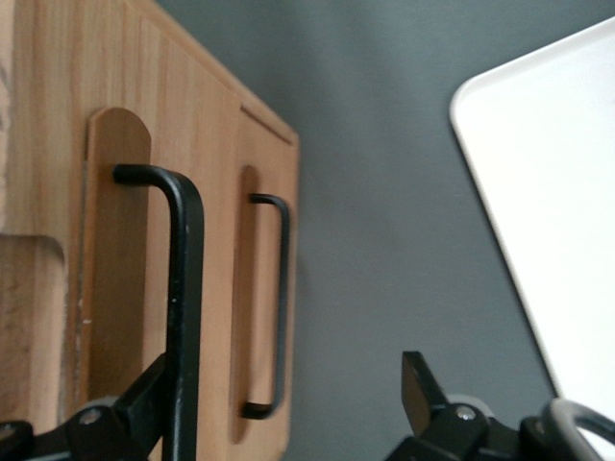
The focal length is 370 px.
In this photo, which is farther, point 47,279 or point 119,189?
point 119,189

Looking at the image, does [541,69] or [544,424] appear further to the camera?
[541,69]

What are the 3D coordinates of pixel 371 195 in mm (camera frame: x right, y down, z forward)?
(62, -37, 385)

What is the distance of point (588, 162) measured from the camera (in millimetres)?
337

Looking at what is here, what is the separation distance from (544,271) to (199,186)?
318 mm

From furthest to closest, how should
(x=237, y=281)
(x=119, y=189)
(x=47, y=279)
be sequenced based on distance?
(x=237, y=281), (x=119, y=189), (x=47, y=279)

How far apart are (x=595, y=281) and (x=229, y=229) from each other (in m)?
0.33

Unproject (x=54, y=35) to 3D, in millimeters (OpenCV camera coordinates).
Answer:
(-94, -72, 135)

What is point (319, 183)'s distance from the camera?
398 millimetres

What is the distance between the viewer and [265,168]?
0.32m

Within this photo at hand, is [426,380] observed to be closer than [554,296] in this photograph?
Yes

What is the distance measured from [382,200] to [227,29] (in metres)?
0.27

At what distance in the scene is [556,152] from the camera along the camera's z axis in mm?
342

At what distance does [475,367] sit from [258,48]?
408mm

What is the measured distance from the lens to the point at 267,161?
327mm

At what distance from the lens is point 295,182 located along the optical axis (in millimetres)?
397

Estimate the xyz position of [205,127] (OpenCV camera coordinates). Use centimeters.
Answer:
(-6.6, -6.4, 22.9)

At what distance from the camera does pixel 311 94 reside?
1.310 feet

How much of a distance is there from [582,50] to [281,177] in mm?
302

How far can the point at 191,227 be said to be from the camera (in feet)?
0.44

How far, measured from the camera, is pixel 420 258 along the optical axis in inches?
14.69

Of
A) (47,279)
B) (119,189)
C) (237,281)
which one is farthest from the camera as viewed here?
(237,281)

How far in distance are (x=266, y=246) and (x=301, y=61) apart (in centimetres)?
21.7
